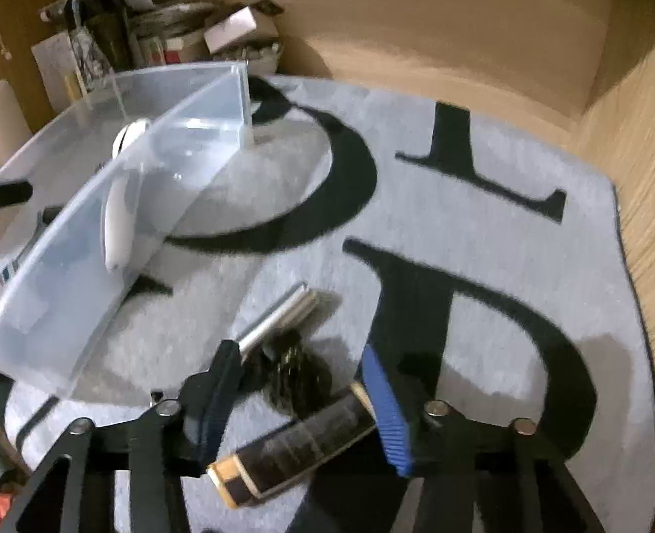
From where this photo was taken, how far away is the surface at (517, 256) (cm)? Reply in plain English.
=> Looks like 19.0 centimeters.
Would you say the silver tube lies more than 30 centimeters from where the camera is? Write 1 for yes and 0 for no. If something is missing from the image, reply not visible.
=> 0
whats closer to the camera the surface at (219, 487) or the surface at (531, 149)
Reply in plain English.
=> The nearer one is the surface at (219, 487).
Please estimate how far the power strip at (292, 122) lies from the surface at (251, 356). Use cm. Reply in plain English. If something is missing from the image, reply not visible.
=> not visible
